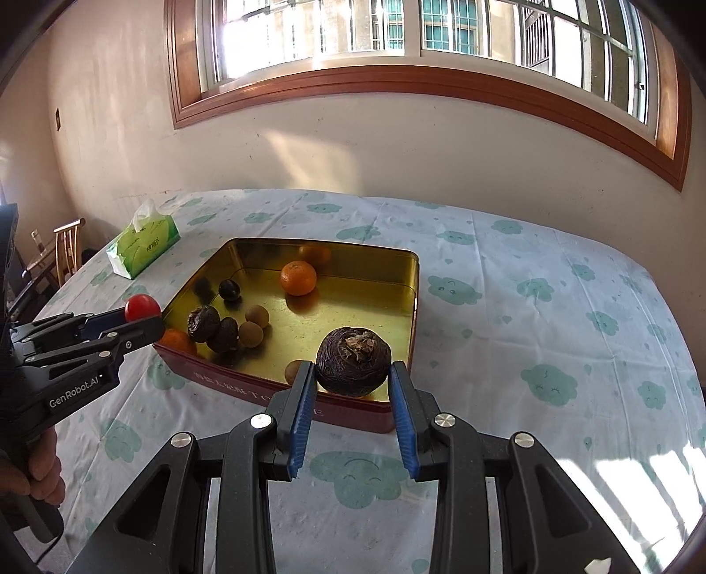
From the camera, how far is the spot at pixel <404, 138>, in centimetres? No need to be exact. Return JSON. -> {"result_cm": 52}
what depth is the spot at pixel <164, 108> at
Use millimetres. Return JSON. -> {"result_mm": 613}
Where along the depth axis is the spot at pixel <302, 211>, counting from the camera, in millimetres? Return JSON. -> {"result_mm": 486}
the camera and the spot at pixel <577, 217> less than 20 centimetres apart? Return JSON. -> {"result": false}
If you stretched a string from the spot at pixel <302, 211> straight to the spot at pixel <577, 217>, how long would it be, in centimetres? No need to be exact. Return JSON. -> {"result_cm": 63}
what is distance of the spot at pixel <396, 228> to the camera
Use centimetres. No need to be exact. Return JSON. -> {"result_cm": 42}
